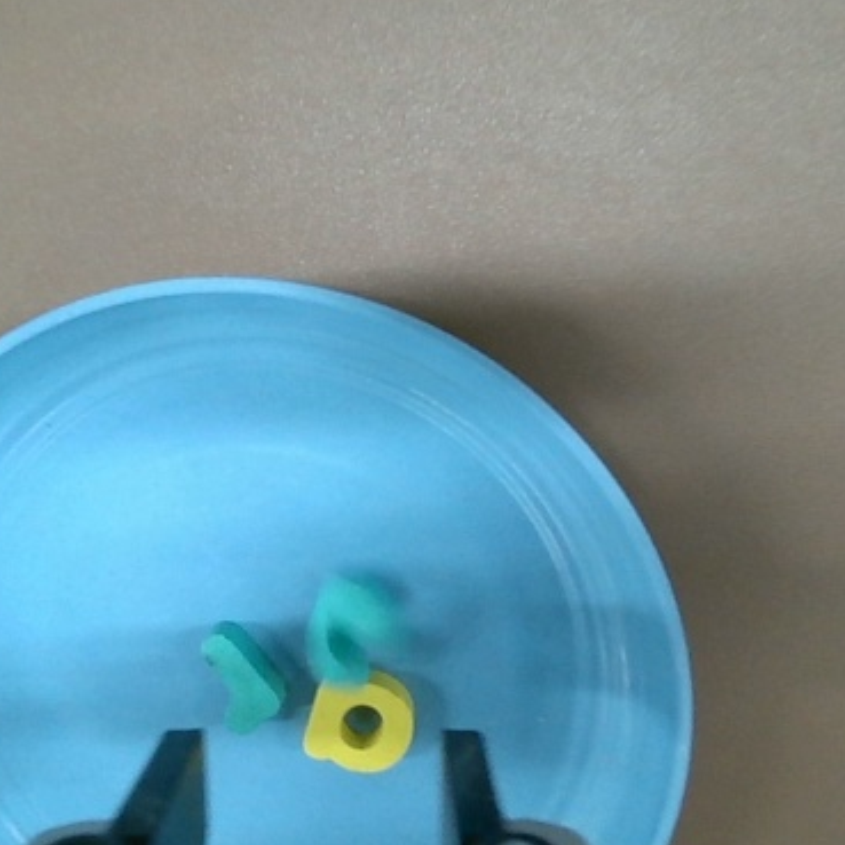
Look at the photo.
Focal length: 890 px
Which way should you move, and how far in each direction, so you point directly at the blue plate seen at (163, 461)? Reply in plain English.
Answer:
4.0 centimeters left and 5.4 centimeters up should do it.
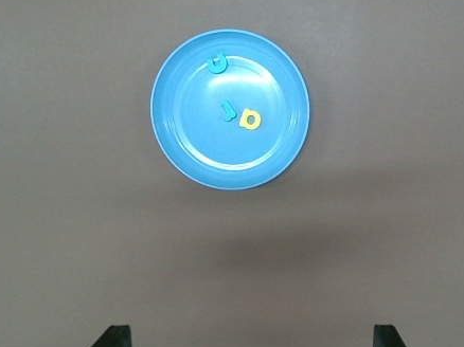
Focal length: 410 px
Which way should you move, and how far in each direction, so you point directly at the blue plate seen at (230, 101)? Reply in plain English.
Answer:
5.4 centimeters left and 13.0 centimeters up should do it.
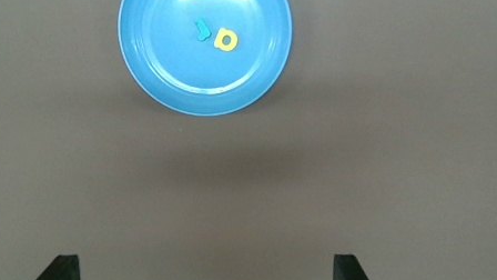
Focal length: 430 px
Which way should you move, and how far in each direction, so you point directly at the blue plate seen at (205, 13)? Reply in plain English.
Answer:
2.5 centimeters left and 13.4 centimeters up should do it.
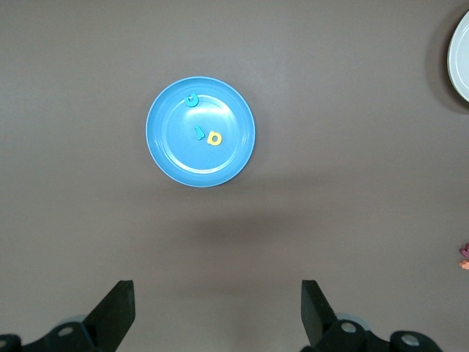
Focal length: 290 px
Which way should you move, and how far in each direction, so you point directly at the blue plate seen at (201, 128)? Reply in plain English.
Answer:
5.7 centimeters left and 12.4 centimeters up should do it.
